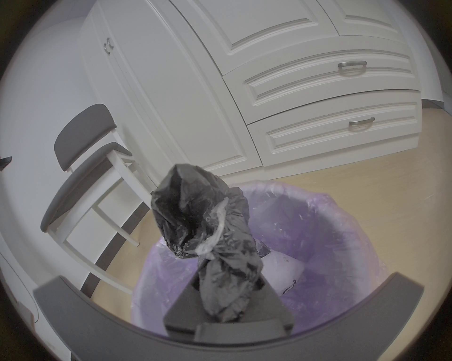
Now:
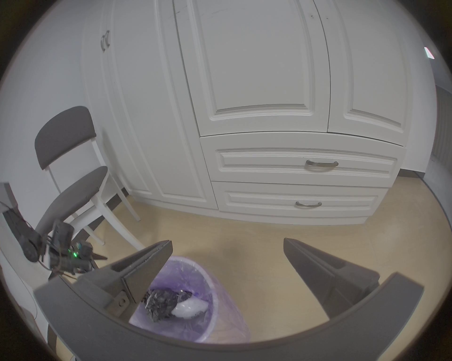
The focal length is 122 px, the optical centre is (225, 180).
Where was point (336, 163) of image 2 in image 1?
[365, 62]
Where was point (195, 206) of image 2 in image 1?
[234, 173]
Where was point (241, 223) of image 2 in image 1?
[293, 177]
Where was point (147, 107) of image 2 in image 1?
[163, 74]
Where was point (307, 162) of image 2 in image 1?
[339, 65]
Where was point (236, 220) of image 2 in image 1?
[286, 176]
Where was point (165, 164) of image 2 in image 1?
[191, 128]
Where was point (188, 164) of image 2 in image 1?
[216, 114]
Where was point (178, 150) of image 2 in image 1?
[202, 103]
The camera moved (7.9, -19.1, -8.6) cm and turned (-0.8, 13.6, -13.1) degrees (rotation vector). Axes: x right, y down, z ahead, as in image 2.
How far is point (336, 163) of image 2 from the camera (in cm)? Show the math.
In image 1: (365, 62)
Lens distortion: too large to triangulate
Estimated depth: about 29.6 cm
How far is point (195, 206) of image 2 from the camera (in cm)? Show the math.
In image 1: (234, 173)
Lens distortion: small
Corrected for the turn = (234, 173) rotated by (0.8, -13.6, 13.1) degrees = (207, 170)
Shift in y = 170 - 206 = -36 px
Pixels from centre = 170 - 180 = -10 px
Depth = (focal length * move down - pixels from centre * move ahead) / shift = (122 * (-19.1) - (-10) * (-8.6)) / (-36) = (-2330.2 - 86) / (-36) = -2416.2 / (-36) = 67.1 cm
